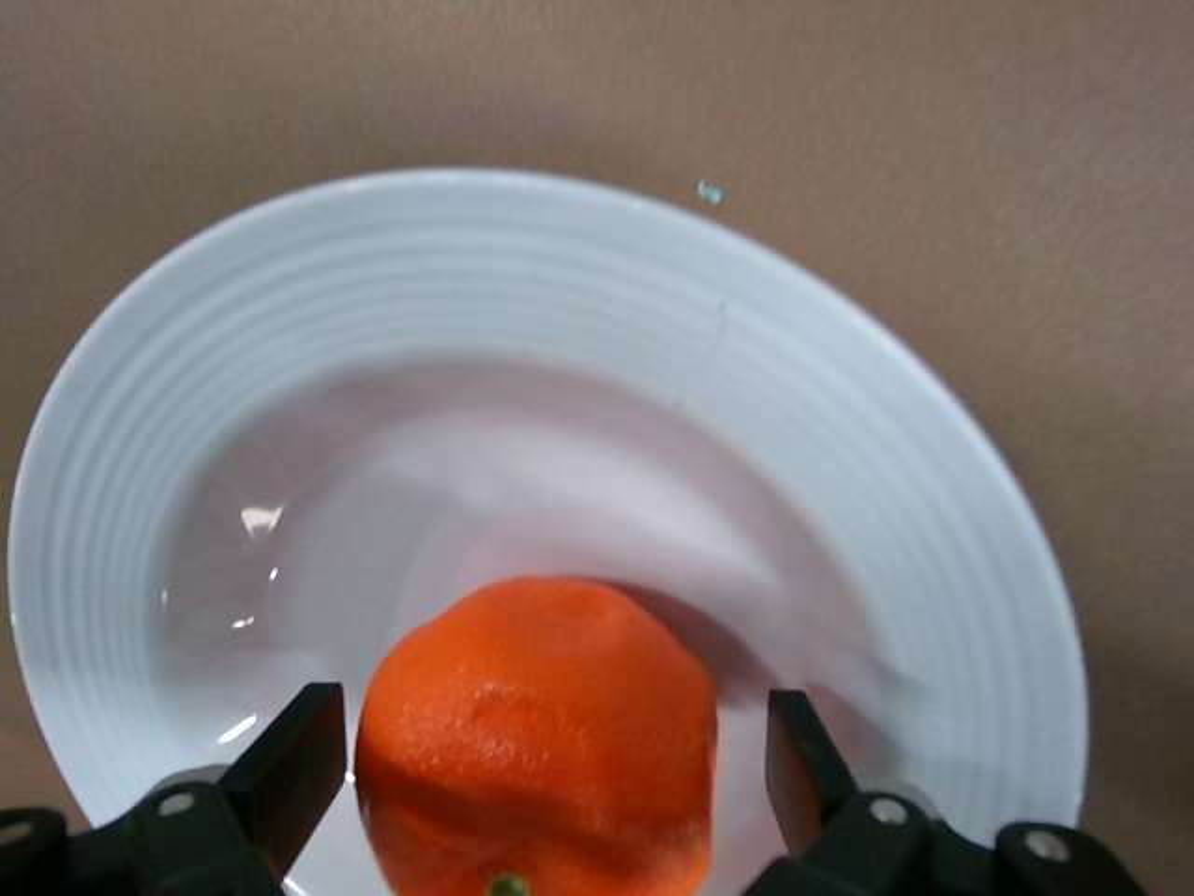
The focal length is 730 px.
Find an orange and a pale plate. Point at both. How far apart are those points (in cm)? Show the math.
Orange: at (540, 730), depth ≈ 11.5 cm
Pale plate: at (558, 245), depth ≈ 11.3 cm
Difference in the image plane ≈ 7.7 cm
Depth difference = 11.5 − 11.3 = 0.2 cm
Distance = √(difference in the image plane² + depth difference²) = √(7.7² + 0.2²) = 7.7 cm
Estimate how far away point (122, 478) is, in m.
0.14
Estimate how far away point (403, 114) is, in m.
0.14
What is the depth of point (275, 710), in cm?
17.3
